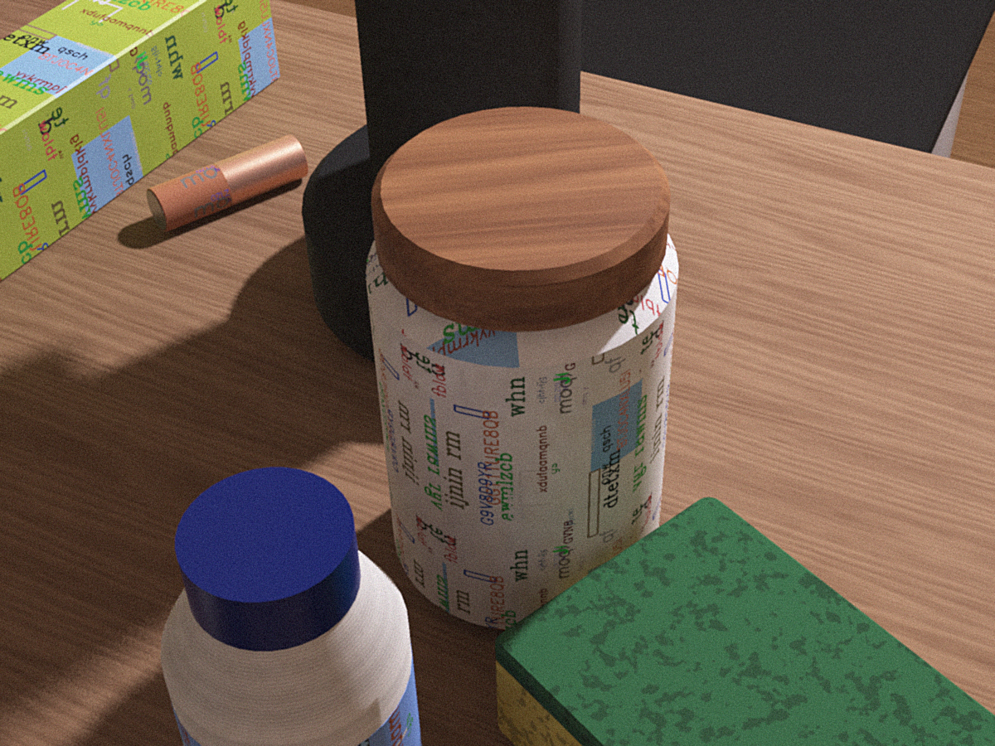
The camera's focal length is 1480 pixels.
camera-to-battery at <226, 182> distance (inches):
18.1
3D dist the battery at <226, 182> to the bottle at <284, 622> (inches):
9.6
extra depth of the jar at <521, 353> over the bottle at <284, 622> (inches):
1.6
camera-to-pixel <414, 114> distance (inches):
14.6
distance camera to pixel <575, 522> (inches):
12.4
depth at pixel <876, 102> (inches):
49.1
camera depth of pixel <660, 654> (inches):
11.8
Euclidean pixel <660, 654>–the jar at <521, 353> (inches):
2.7
